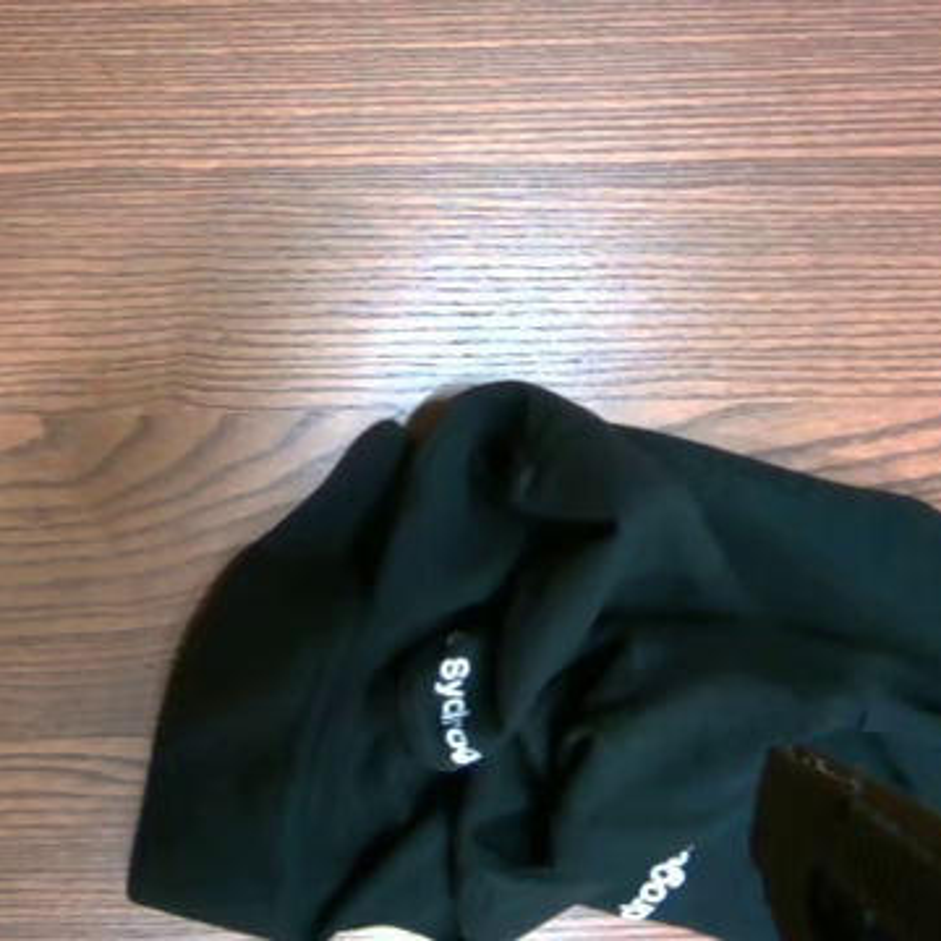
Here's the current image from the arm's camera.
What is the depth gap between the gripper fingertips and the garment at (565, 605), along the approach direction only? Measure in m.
0.155
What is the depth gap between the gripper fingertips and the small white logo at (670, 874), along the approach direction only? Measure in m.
0.145
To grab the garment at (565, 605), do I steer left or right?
right
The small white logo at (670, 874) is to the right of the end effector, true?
Yes
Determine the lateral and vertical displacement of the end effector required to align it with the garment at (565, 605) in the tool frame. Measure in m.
right: 0.068; down: 0.086
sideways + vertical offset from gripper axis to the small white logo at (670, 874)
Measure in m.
right: 0.117; down: 0.200
